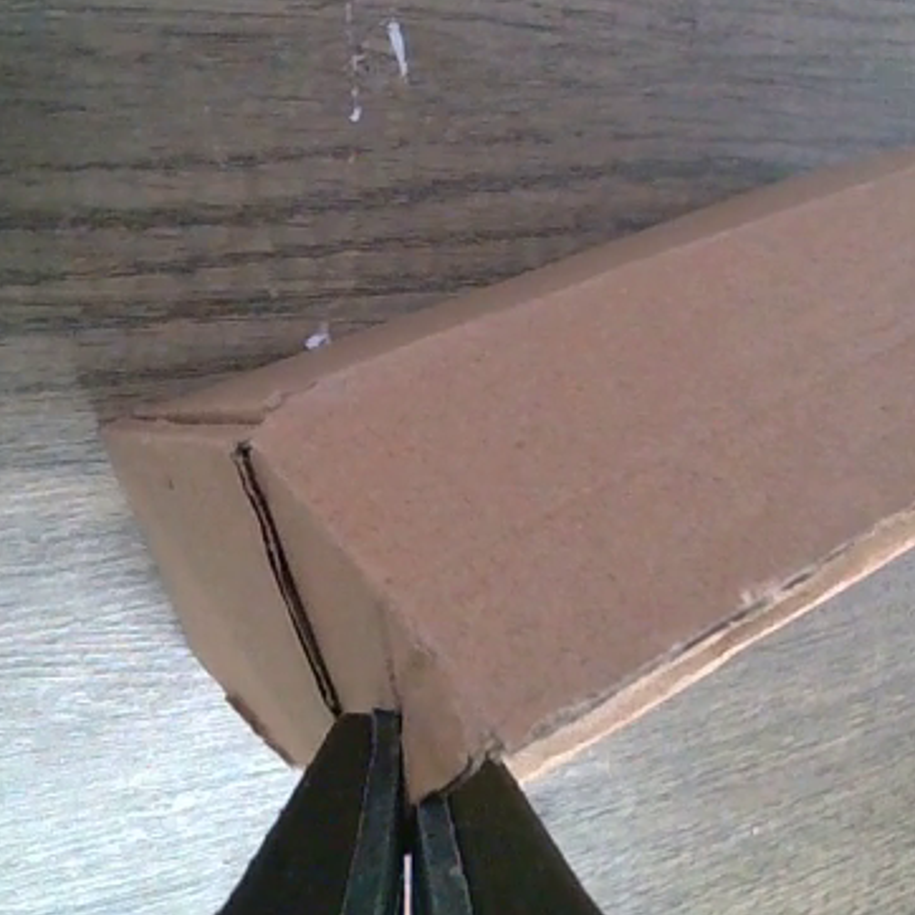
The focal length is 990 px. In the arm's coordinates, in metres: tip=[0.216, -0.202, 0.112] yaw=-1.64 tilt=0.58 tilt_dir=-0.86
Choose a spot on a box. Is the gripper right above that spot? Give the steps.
Box: at (693, 425)
Going straight down, the gripper lands at: (288, 668)
Offset right in the image ≈ 0.038 m
Offset up in the image ≈ 0.032 m
Image right, in the arm's axes = (cos(yaw), sin(yaw)) = (cos(-1.64), sin(-1.64)) = (-0.069, -0.998)
Image up, in the arm's axes = (-sin(yaw), cos(yaw)) = (0.998, -0.069)
Move = offset right · image right + offset up · image up = 0.038 · (-0.069, -0.998) + 0.032 · (0.998, -0.069) = (0.029, -0.040) m
Goal = tip + move = (0.216, -0.202) + (0.029, -0.040) = (0.245, -0.242) m
Distance to move = √(0.029² + (-0.040)²) = 0.049 m
Lined up (within 0.02 m)? 0.049 ≥ 0.02, so no
